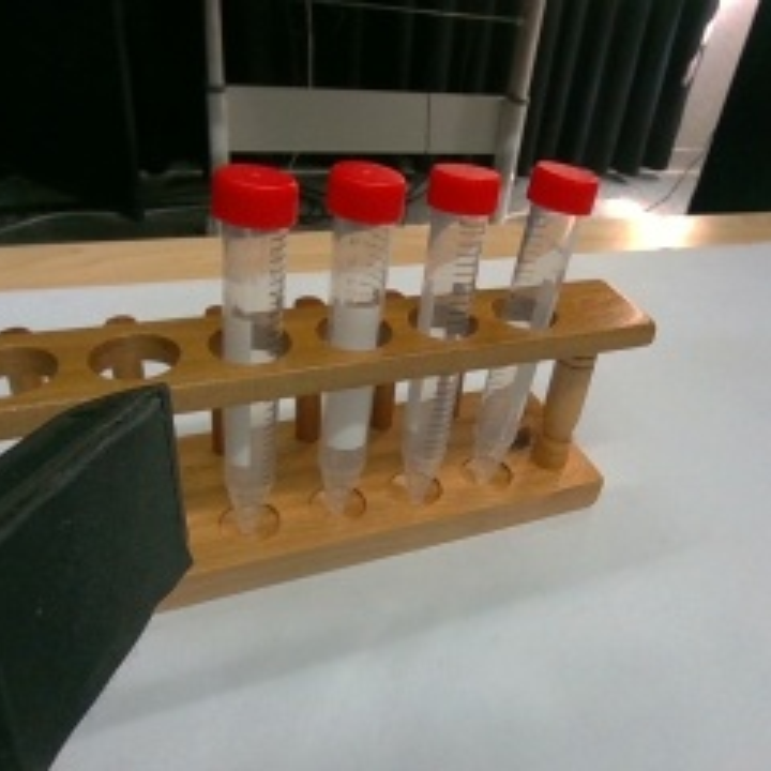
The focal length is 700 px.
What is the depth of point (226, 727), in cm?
19.2
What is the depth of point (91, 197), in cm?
157.4
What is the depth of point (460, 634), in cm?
22.8
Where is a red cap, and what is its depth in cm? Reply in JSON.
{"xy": [255, 191], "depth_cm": 16.8}
